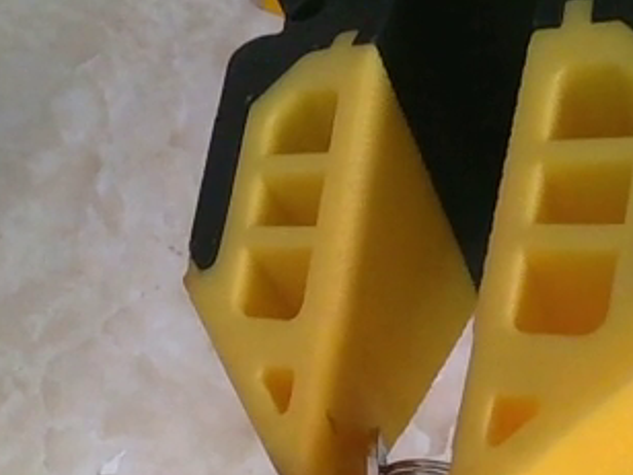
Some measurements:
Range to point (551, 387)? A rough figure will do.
about 3 in
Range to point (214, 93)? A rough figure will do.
about 19 in
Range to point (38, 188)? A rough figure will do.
about 16 in
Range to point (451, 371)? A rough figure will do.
about 17 in
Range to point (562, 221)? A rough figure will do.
about 4 in
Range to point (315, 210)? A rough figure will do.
about 5 in
